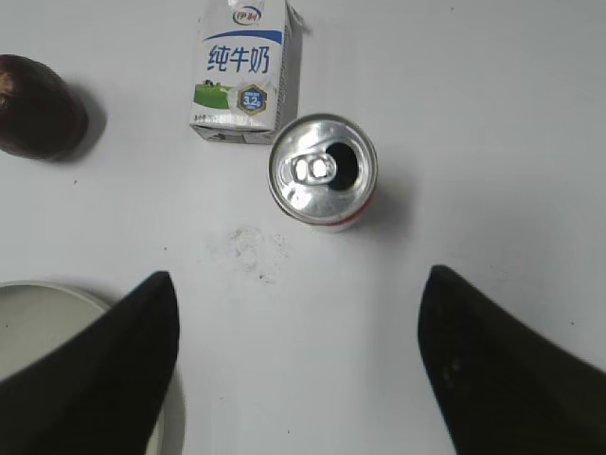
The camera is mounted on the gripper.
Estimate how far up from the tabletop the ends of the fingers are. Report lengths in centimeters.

24.0

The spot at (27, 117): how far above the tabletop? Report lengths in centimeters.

6.3

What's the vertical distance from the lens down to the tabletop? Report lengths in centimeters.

36.2

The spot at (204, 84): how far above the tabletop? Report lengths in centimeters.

4.4

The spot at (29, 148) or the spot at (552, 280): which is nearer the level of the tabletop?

spot at (552, 280)

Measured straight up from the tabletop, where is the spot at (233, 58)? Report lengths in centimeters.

4.1

